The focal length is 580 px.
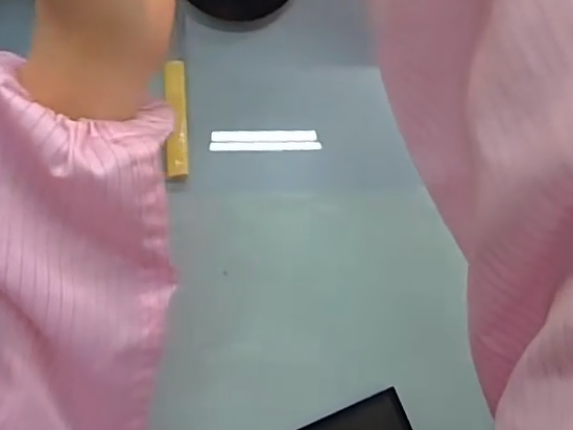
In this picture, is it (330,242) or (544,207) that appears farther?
(330,242)

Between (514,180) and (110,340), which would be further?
(110,340)

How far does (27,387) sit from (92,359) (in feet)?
0.10

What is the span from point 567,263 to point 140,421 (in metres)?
0.21

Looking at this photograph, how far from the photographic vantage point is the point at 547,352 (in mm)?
217

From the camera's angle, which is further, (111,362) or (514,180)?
(111,362)

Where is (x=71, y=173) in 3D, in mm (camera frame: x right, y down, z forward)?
(-76, -14, 208)

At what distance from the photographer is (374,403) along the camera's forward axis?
35.7cm

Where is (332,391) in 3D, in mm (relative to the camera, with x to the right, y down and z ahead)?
(28, 111, 355)

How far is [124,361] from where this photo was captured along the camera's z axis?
260 millimetres

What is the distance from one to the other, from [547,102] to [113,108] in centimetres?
16.2

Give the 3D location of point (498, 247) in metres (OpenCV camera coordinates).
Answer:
(0.084, 0.014, 0.234)

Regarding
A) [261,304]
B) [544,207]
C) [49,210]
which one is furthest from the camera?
[261,304]

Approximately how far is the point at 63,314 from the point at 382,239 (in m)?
0.20

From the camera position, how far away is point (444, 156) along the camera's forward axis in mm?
267

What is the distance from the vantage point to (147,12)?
0.751 ft

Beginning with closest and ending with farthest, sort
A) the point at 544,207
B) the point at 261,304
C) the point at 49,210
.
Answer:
1. the point at 544,207
2. the point at 49,210
3. the point at 261,304

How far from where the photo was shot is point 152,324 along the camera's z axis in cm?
26.5

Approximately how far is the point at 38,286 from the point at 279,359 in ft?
0.55

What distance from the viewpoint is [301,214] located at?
36.0 cm

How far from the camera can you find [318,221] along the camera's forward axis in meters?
0.36

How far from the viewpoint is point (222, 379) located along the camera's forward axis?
0.35 m

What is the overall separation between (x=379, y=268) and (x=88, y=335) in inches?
7.40
